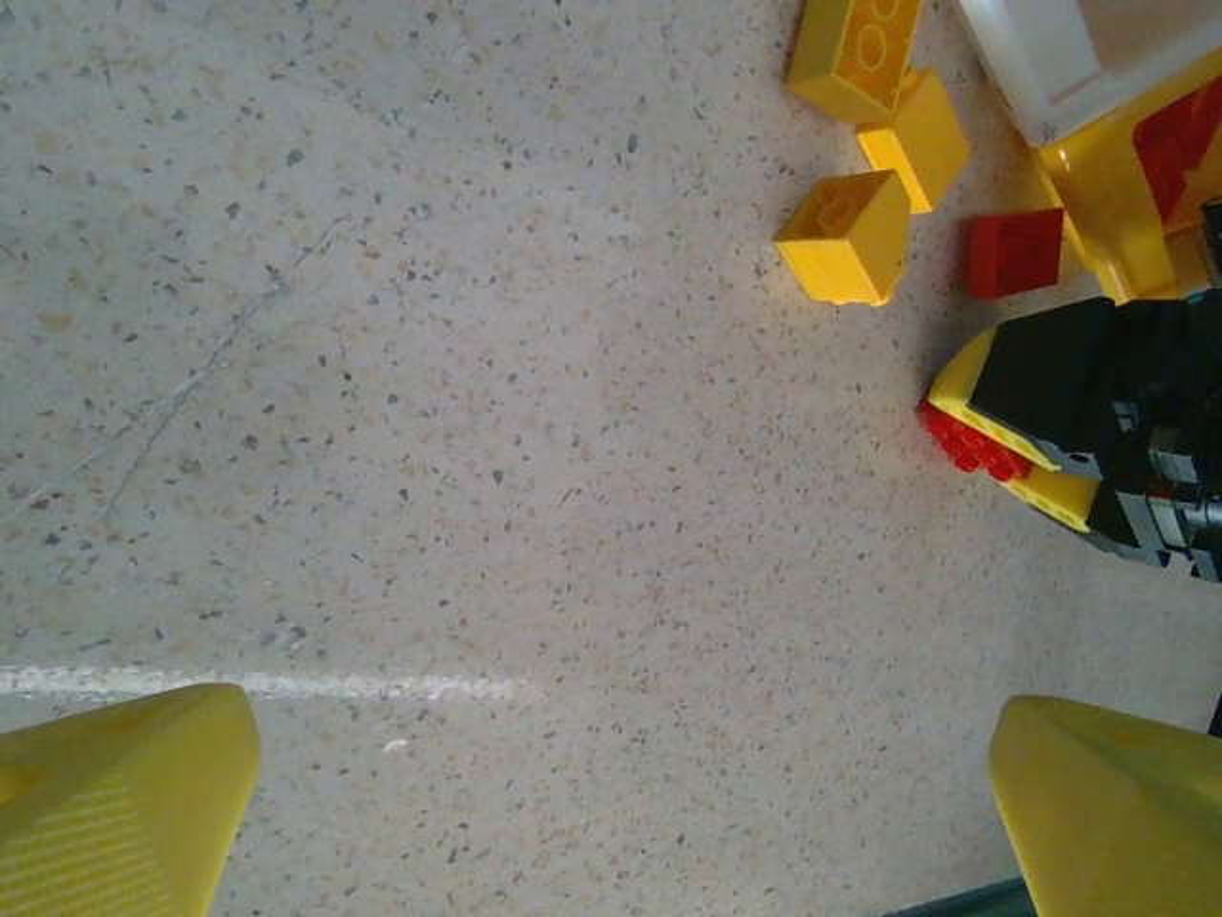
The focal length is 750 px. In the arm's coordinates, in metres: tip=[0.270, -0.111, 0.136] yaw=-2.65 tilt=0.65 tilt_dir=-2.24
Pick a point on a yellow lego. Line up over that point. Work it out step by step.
Yellow lego: pixel (854, 42)
Where the gripper would land: (349, 499)
Error right in the image ≈ 0.155 m
Error up in the image ≈ 0.128 m
Image right, in the arm's axes = (cos(yaw), sin(yaw)) = (cos(-2.65), sin(-2.65)) = (-0.882, -0.472)
Image up, in the arm's axes = (-sin(yaw), cos(yaw)) = (0.472, -0.882)
Move = error right × image right + error up × image up = 0.155 × (-0.882, -0.472) + 0.128 × (0.472, -0.882) = (-0.076, -0.186) m
Target = tip + move = (0.270, -0.111) + (-0.076, -0.186) = (0.194, -0.297) m
Length of the move = √((-0.076)² + (-0.186)²) = 0.201 m
Lined up before the move (within 0.02 m)? 0.201 ≥ 0.02, so no
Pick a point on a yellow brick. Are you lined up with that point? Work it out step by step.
Yellow brick: pixel (842, 243)
Where the gripper would land: (349, 499)
Error right in the image ≈ 0.148 m
Error up in the image ≈ 0.067 m
Image right, in the arm's axes = (cos(yaw), sin(yaw)) = (cos(-2.65), sin(-2.65)) = (-0.882, -0.472)
Image up, in the arm's axes = (-sin(yaw), cos(yaw)) = (0.472, -0.882)
Move = error right × image right + error up × image up = 0.148 × (-0.882, -0.472) + 0.067 × (0.472, -0.882) = (-0.099, -0.129) m
Target = tip + move = (0.270, -0.111) + (-0.099, -0.129) = (0.171, -0.240) m
Length of the move = √((-0.099)² + (-0.129)²) = 0.163 m
Lined up (within 0.02 m)? 0.163 ≥ 0.02, so no
